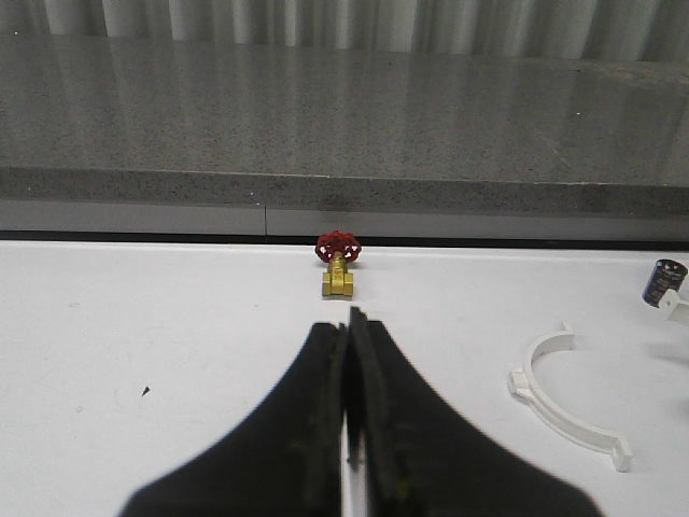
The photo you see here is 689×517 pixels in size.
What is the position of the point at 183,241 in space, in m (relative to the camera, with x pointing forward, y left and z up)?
(0.649, 0.199, -0.009)

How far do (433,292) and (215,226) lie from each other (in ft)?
0.887

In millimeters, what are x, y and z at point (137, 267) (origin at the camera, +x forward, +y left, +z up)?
(599, 235, -37)

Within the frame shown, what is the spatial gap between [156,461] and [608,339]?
1.404 ft

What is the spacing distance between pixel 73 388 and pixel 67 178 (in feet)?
0.829

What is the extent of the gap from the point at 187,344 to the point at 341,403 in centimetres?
42.9

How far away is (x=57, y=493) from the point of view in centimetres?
37.0

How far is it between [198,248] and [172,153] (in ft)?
0.384

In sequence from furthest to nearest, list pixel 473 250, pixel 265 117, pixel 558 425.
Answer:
pixel 265 117 → pixel 473 250 → pixel 558 425

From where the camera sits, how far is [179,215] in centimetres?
62.9

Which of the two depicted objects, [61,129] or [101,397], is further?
[61,129]

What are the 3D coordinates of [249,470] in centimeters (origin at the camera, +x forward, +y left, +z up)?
(6.4, 1.2, -2.8)

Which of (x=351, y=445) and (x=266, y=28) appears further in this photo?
(x=266, y=28)

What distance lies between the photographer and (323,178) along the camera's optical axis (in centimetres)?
59.9

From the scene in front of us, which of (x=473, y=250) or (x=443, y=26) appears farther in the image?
(x=443, y=26)

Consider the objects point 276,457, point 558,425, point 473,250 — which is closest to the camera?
point 276,457

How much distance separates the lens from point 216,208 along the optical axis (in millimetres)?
624

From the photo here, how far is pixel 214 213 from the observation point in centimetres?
62.8

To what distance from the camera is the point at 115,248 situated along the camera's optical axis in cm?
62.8

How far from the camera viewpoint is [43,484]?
376 mm

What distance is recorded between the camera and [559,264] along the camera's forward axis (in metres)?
0.638

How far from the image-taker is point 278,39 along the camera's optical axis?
1.113 meters

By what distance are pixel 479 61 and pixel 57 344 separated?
2.940 feet
